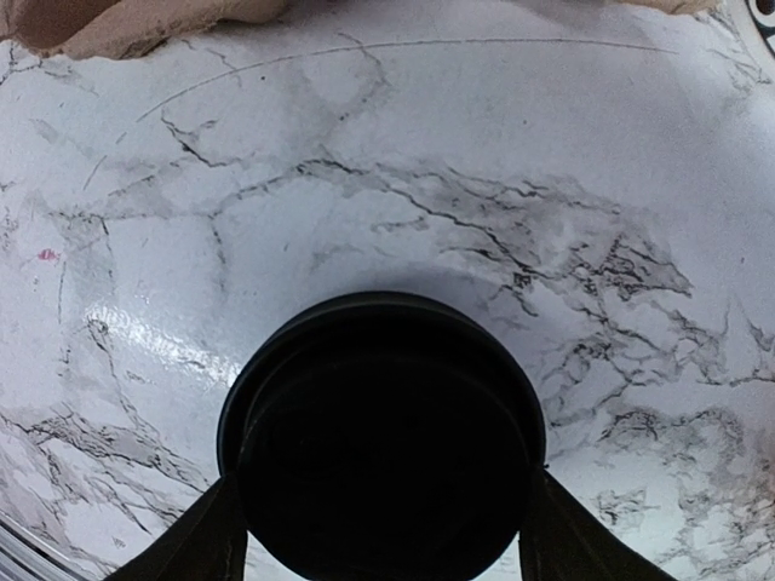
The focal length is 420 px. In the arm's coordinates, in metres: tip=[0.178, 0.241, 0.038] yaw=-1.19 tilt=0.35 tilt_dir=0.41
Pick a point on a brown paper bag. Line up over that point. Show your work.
Brown paper bag: pixel (114, 29)
Where the gripper would land: (382, 498)
Gap right in the image ~ -0.056 m
Gap up in the image ~ 0.111 m
Image right, in the arm's axes = (cos(yaw), sin(yaw)) = (cos(-1.19), sin(-1.19)) = (0.372, -0.928)
Image up, in the arm's axes = (-sin(yaw), cos(yaw)) = (0.928, 0.372)
Move = gap right * image right + gap up * image up = -0.056 * (0.372, -0.928) + 0.111 * (0.928, 0.372) = (0.082, 0.093) m
New position = tip + move = (0.178, 0.241) + (0.082, 0.093) = (0.260, 0.334) m
Distance to move = sqrt(0.082**2 + 0.093**2) = 0.124 m
Already lined up (within 0.02 m)? 0.124 >= 0.02, so no
